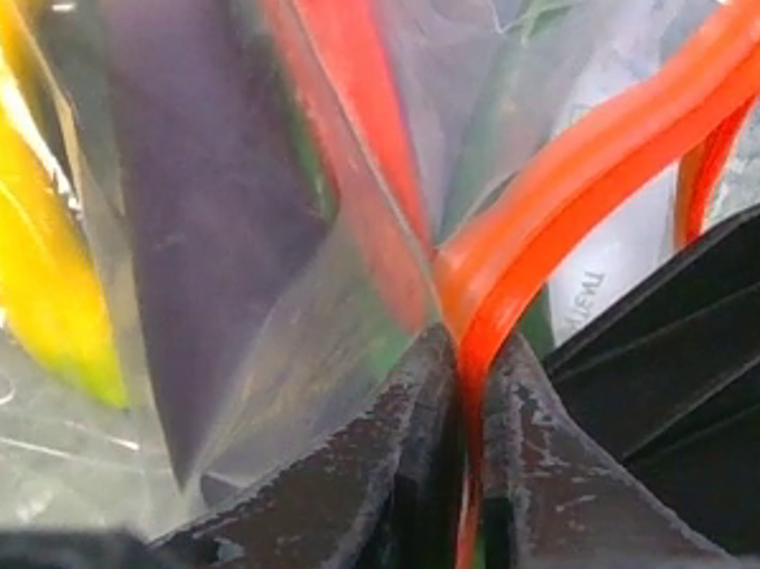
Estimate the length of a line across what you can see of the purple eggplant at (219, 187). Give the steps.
True size ≈ 5.2 cm
Edge pixels: (123, 200), (307, 176)
Size in pixels = √((307 − 123)² + (200 − 176)²) = 186 px
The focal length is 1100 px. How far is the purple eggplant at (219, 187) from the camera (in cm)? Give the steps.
Distance = focal length × true size / size in pixels = 1100 × 5.2 / 186 = 30.8 cm
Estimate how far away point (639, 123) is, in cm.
14.5
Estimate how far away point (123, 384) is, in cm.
31.2
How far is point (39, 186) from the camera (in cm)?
29.9
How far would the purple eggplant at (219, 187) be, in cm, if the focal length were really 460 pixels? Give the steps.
Distance = focal length × true size / size in pixels = 460 × 5.2 / 186 = 12.9 cm
